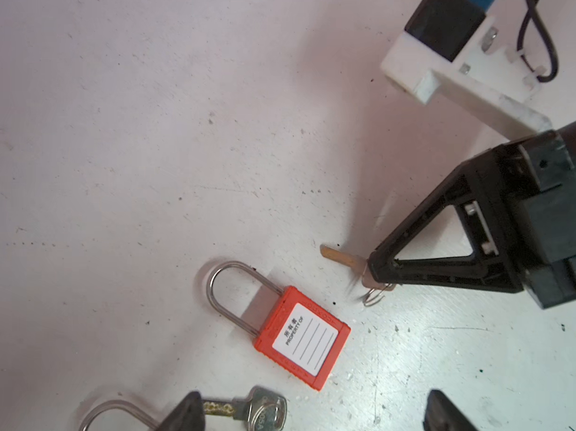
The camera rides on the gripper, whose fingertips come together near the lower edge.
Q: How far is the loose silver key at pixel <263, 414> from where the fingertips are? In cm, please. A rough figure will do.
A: 10 cm
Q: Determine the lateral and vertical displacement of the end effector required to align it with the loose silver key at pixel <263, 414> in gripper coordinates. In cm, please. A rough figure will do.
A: 3 cm to the left; 8 cm down
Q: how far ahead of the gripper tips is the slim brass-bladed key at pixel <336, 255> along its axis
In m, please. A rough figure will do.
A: 0.13 m
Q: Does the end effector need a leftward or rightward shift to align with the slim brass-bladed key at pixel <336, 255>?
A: right
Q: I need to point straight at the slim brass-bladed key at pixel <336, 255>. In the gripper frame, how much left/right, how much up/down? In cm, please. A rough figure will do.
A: 2 cm to the right; 2 cm down
